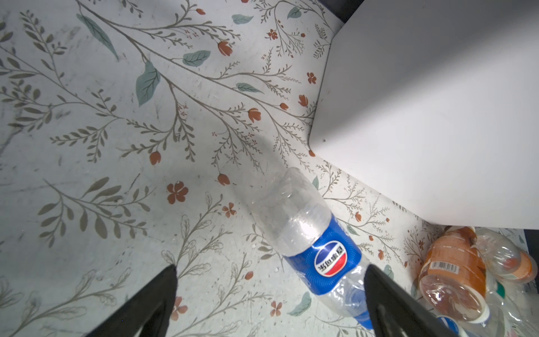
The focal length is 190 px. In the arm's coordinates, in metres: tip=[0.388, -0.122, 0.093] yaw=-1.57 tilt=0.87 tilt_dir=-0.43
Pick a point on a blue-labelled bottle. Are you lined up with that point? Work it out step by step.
Blue-labelled bottle: at (296, 221)
Going straight down, the gripper lands at: (227, 259)
Offset right in the picture ~ 0.035 m
Offset up in the picture ~ 0.027 m
Picture right, in the arm's axes = (cos(yaw), sin(yaw)) = (cos(-1.57), sin(-1.57)) = (0.001, -1.000)
Picture up, in the arm's axes = (-sin(yaw), cos(yaw)) = (1.000, 0.001)
Move = offset right * picture right + offset up * picture up = 0.035 * (0.001, -1.000) + 0.027 * (1.000, 0.001) = (0.027, -0.035) m
Goal = tip + move = (0.388, -0.122) + (0.027, -0.035) = (0.415, -0.157) m
Length of the move = sqrt(0.027**2 + (-0.035)**2) = 0.044 m
Lined up (within 0.02 m)? 0.044 >= 0.02, so no
